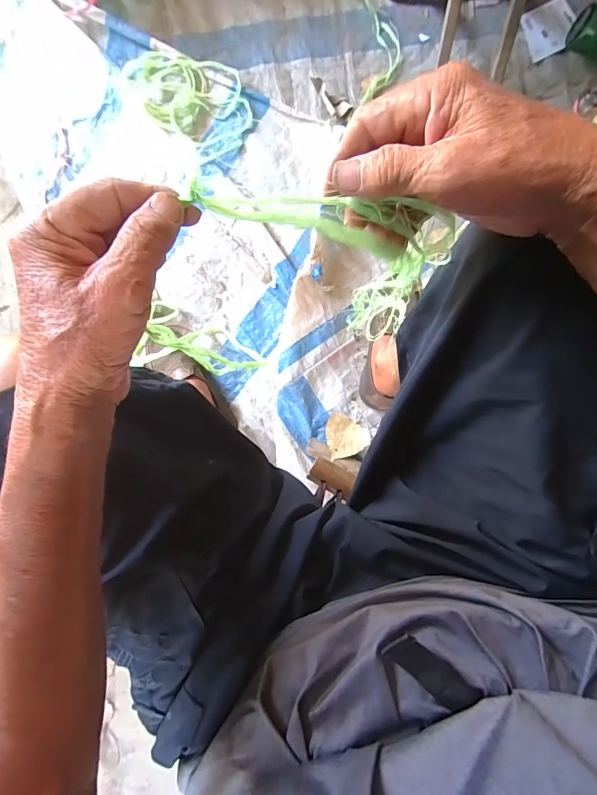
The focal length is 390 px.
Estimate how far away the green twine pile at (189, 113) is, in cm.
82.4
